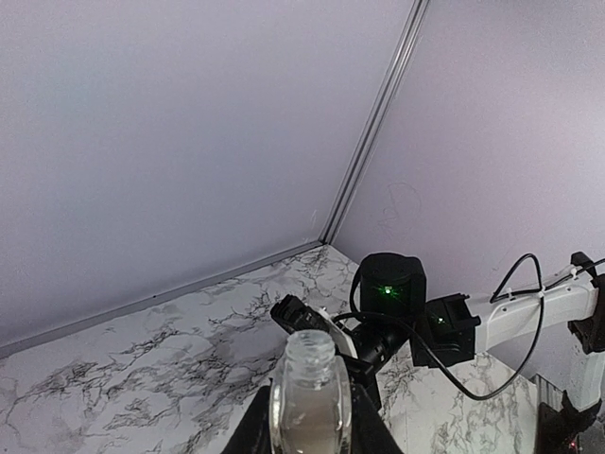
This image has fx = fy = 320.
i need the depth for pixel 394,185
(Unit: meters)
0.812m
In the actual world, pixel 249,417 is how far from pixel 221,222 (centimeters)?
54.1cm
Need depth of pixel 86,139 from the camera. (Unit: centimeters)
30.8cm
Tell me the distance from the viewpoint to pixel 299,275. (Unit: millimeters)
718mm
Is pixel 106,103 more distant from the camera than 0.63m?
no
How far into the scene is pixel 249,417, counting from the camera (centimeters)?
6.9cm
